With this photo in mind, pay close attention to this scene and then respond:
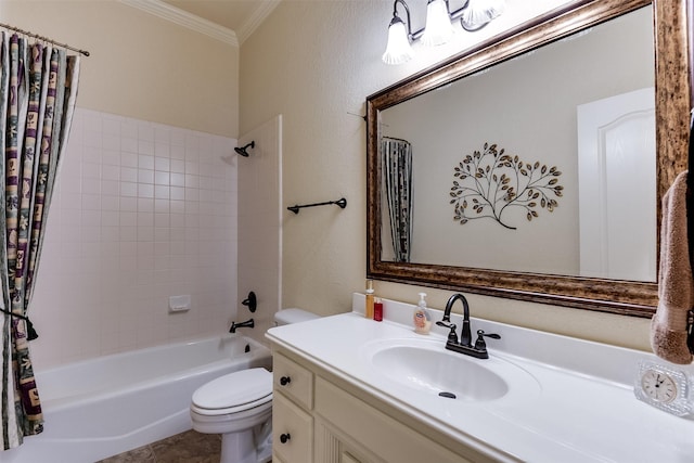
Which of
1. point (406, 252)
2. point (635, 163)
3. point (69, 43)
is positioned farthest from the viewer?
point (69, 43)

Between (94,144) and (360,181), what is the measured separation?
179 cm

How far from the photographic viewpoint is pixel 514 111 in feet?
3.37

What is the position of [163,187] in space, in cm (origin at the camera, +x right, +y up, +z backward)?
(-132, 32, -232)

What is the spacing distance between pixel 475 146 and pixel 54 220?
235 cm

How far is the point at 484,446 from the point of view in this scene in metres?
0.56

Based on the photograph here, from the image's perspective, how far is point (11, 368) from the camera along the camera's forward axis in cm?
139

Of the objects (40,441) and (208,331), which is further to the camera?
(208,331)

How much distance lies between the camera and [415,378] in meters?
1.04

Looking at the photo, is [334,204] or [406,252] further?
[334,204]

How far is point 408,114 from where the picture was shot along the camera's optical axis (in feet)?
4.40

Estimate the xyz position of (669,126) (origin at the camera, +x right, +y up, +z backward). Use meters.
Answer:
(0.74, 0.24, -0.74)

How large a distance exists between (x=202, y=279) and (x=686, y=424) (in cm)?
256

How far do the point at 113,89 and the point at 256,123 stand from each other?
925 mm

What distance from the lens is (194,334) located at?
7.98ft

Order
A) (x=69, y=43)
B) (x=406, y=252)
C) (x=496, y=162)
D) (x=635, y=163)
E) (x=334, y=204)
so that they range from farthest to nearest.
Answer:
(x=69, y=43)
(x=334, y=204)
(x=406, y=252)
(x=496, y=162)
(x=635, y=163)

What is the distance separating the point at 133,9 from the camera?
2217 mm

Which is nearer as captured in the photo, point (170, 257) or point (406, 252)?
point (406, 252)

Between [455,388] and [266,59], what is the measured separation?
238cm

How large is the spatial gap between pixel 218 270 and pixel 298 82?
1535mm

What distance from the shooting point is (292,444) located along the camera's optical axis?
1.07 metres

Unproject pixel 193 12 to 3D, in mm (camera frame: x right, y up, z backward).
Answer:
(-1133, 1617, -2375)

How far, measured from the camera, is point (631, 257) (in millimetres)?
798
